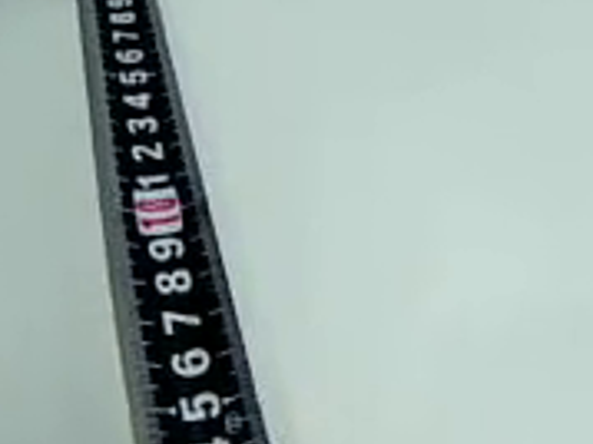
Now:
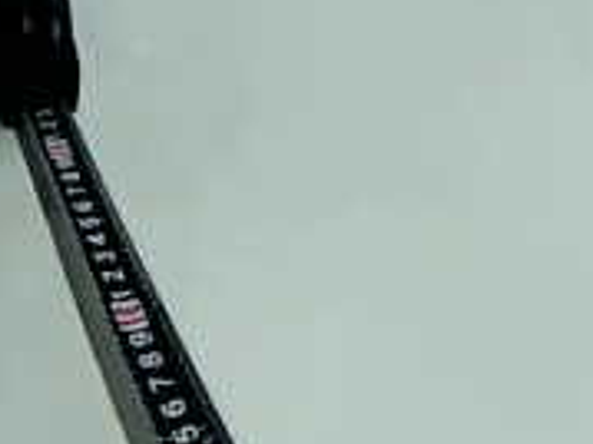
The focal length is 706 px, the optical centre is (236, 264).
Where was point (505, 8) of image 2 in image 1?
out of view
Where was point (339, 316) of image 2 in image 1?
[475, 239]
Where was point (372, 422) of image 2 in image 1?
[497, 417]
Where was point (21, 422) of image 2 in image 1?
out of view
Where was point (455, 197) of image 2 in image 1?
out of view
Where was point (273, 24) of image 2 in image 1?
out of view
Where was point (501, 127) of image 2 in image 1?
out of view
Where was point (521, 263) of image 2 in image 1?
out of view
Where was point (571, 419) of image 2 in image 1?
out of view
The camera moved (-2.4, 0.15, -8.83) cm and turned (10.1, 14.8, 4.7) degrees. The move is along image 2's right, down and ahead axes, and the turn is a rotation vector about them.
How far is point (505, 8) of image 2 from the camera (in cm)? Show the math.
In image 1: out of view, so can't triangulate
Estimated depth ≈ 44.1 cm
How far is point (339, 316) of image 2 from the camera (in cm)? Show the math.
In image 1: (475, 239)
Lens distortion: too large to triangulate
Estimated depth ≈ 26.3 cm
